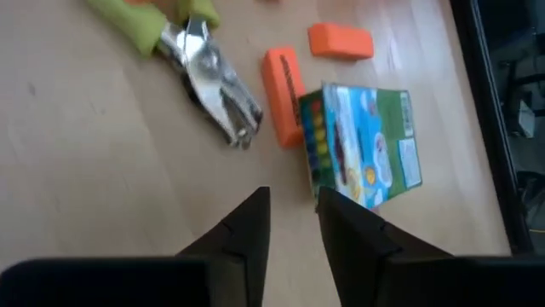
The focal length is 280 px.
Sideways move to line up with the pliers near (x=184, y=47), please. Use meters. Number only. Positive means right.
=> -0.050
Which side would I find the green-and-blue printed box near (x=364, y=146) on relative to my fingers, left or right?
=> right
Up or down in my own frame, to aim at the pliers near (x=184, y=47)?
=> up
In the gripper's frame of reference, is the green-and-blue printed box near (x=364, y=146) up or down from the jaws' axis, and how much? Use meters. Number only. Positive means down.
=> -0.002
